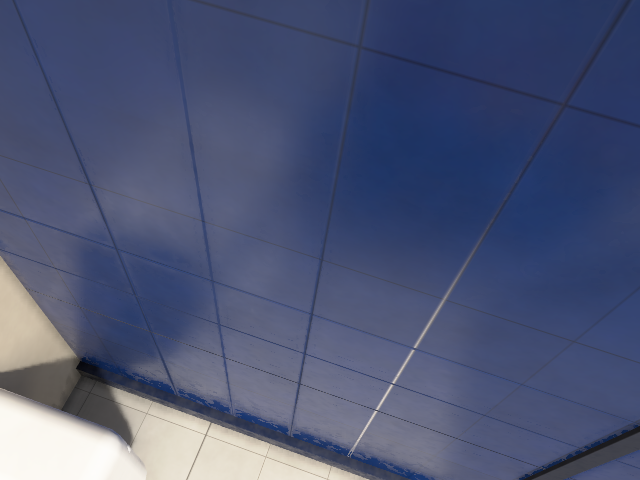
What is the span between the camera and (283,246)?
4.019 feet

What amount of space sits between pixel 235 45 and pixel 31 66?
0.437 m

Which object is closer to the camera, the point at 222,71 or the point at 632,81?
the point at 632,81

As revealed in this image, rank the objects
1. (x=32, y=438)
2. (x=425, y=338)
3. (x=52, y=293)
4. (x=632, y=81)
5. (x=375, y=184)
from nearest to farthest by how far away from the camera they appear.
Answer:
(x=632, y=81), (x=375, y=184), (x=425, y=338), (x=32, y=438), (x=52, y=293)

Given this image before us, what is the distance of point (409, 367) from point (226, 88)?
95.7cm

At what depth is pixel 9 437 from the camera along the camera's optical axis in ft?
5.791

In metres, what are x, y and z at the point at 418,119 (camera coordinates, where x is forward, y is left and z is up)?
(0.818, -0.145, 0.177)

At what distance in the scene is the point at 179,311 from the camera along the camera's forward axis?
173.1cm

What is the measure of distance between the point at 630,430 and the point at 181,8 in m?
1.422

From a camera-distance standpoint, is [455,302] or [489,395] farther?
[489,395]

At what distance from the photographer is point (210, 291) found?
5.046ft

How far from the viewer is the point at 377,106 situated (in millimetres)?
822

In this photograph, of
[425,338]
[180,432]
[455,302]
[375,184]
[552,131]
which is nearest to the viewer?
[552,131]

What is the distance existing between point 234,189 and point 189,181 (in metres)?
0.102

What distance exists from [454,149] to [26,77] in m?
0.788

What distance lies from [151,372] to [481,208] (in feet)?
6.215

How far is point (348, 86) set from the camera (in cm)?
80.9

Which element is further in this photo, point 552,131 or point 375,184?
point 375,184

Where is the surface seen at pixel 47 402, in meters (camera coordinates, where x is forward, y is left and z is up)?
(2.458, 1.205, -0.719)

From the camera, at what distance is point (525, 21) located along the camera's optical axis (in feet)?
2.132

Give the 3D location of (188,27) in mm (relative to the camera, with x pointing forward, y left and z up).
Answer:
(815, 193, 311)

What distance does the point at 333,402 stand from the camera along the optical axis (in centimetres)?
196.8

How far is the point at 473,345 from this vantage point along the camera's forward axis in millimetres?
1315
